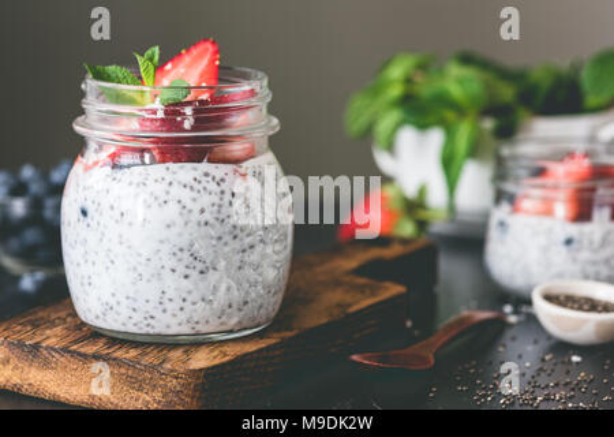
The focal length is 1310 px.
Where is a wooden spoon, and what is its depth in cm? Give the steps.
Location: (426, 346)
Endpoints: (358, 362), (502, 313)
Size in the image = sqrt((502 - 358)**2 + (362 - 313)**2) = 152 px
Real size ~ 6.0 cm
Distance = focal length * real size / size in the image = 1310 * 6.0 / 152 = 51.7 cm
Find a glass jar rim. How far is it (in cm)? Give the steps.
Location: (187, 112)
Endpoints: (72, 123), (266, 104)
Size in the image = sqrt((266 - 72)**2 + (123 - 104)**2) = 195 px
Real size ~ 7.0 cm
Distance = focal length * real size / size in the image = 1310 * 7.0 / 195 = 47.0 cm
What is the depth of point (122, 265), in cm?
46.3
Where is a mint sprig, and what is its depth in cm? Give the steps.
Location: (133, 79)
Endpoints: (90, 75), (188, 90)
Size in the image = sqrt((188 - 90)**2 + (90 - 75)**2) = 99 px
Real size ~ 3.6 cm
Distance = focal length * real size / size in the image = 1310 * 3.6 / 99 = 47.6 cm
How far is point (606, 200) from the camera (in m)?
0.57
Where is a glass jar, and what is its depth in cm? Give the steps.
Location: (176, 212)
Endpoints: (165, 340), (193, 89)
Size in the image = sqrt((193 - 165)**2 + (340 - 89)**2) = 253 px
Real size ~ 9.0 cm
Distance = focal length * real size / size in the image = 1310 * 9.0 / 253 = 46.6 cm
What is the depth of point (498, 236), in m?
0.60
